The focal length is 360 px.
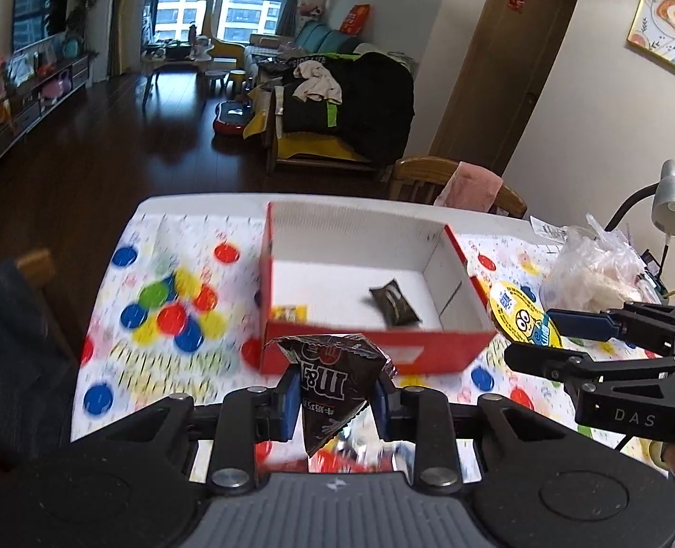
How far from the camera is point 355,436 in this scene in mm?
365

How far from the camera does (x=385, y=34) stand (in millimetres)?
2270

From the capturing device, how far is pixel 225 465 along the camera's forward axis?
62 millimetres

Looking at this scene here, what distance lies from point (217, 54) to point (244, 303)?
4.35m

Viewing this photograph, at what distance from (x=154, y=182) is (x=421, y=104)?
1767 mm

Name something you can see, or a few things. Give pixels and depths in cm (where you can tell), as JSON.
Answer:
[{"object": "yellow Minion-print snack pouch", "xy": [520, 316], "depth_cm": 20.8}, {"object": "clear plastic bag", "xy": [596, 270]}, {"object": "small dark wrapped snack", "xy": [394, 301], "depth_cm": 50.5}, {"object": "balloon-print tablecloth", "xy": [158, 313], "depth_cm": 42.3}, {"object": "yellow packet", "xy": [289, 312]}, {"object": "red cardboard box", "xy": [434, 347], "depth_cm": 39.7}]

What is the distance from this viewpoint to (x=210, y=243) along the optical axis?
54.3cm

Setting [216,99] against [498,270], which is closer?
[498,270]

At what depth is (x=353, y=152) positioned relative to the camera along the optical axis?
215.1 centimetres

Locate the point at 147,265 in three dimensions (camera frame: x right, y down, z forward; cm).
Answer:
(-28.3, -1.5, 47.9)

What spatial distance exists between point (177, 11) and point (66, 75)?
1.84m

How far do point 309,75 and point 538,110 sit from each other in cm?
125.4

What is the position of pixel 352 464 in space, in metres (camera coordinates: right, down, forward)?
(0.016, 0.195, 0.329)

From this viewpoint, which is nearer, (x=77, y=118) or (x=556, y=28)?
(x=556, y=28)

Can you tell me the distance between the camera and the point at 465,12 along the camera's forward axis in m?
1.67

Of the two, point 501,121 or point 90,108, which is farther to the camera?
point 90,108

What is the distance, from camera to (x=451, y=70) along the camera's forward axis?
1970 millimetres

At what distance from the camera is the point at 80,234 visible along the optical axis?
1.46 m
